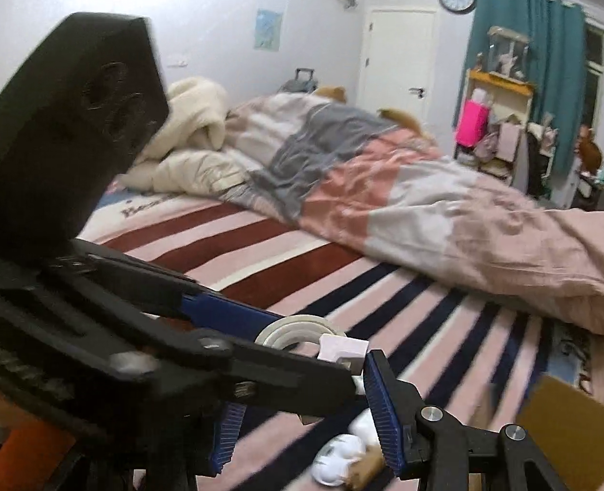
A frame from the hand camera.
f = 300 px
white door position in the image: (398, 58)
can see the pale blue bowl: 0
